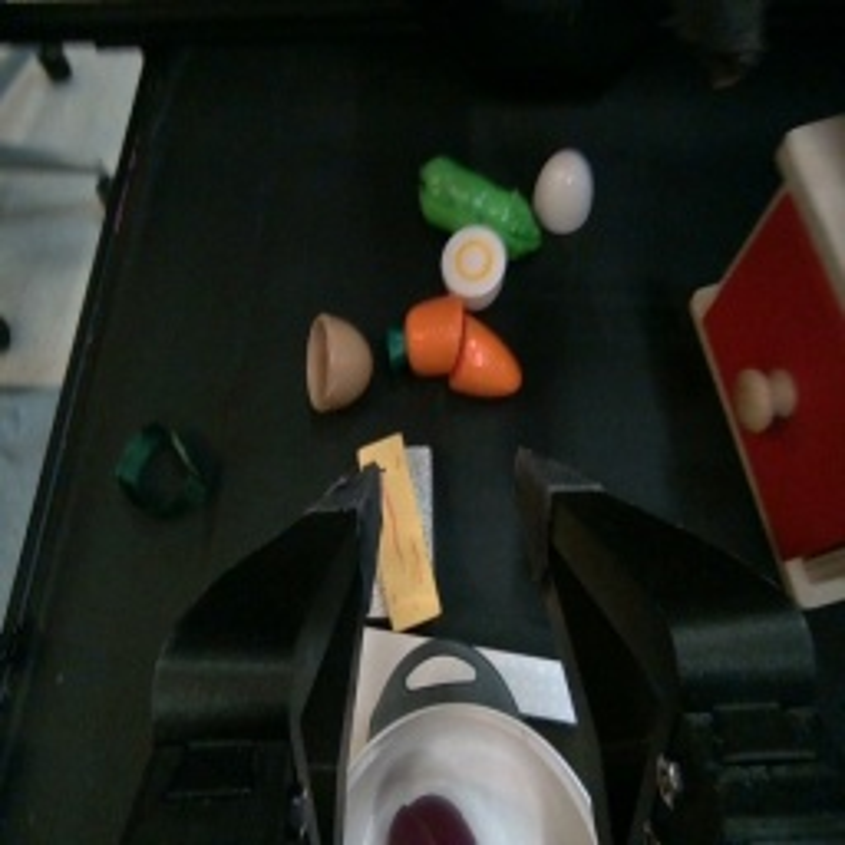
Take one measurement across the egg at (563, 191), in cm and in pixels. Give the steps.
Physical size ≈ 3.7 cm
Edges: (533, 191), (592, 191)
Size in pixels = 592 − 533 = 59 px
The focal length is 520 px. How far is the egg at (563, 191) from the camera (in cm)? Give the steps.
Distance = focal length × physical size ÷ size in pixels = 520 × 3.7 ÷ 59 = 32.6 cm
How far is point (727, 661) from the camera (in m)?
0.07
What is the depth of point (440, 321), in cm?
29.7
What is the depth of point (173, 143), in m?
0.39
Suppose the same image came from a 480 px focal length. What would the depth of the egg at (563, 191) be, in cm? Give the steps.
Distance = focal length × physical size ÷ size in pixels = 480 × 3.7 ÷ 59 = 30.1 cm
